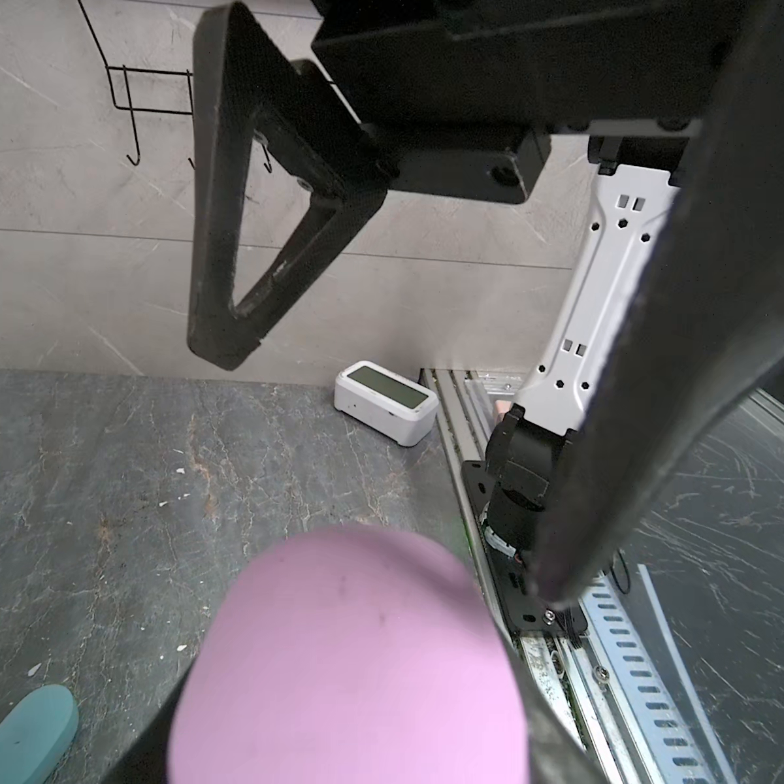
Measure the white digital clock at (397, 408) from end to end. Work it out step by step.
Real size ≈ 14.6 cm
Edges: (338, 374), (432, 428)
Apparent size = √((432 − 338)² + (428 − 374)²) = 108 px
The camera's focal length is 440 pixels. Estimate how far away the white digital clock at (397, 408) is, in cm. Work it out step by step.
Distance = focal length × real size / apparent size = 440 × 14.6 / 108 = 59.5 cm
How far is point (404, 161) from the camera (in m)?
0.126
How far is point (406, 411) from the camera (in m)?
0.558
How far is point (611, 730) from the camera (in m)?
0.070
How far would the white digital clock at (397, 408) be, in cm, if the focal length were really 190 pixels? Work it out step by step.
Distance = focal length × real size / apparent size = 190 × 14.6 / 108 = 25.7 cm
